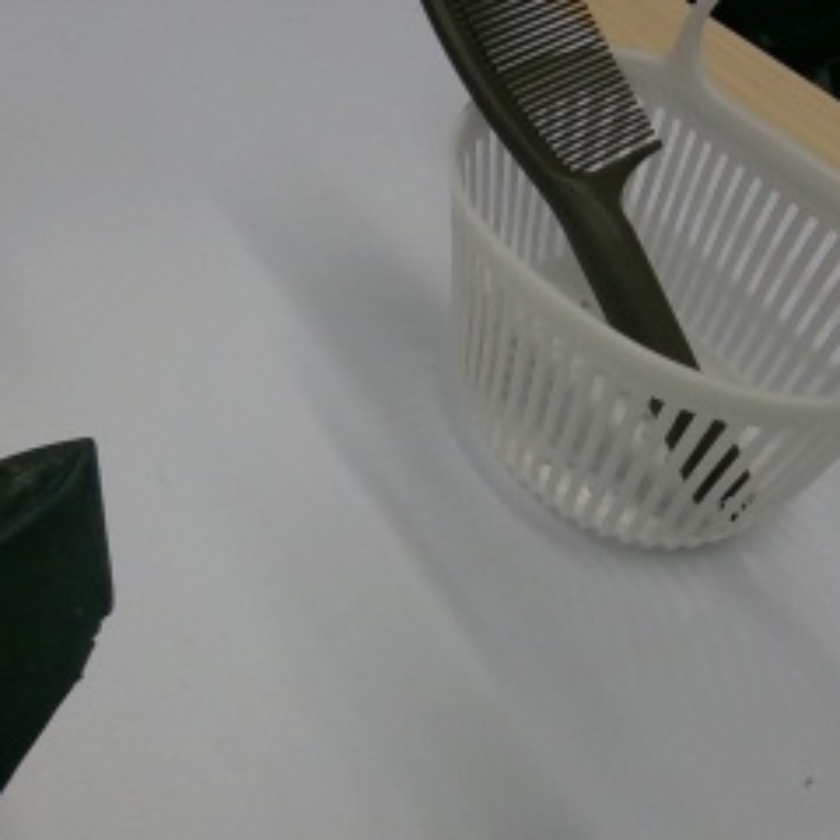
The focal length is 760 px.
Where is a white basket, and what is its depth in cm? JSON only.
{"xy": [824, 288], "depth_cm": 21.8}
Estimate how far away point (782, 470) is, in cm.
19.2
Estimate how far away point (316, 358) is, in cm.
28.4
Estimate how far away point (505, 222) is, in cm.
26.3
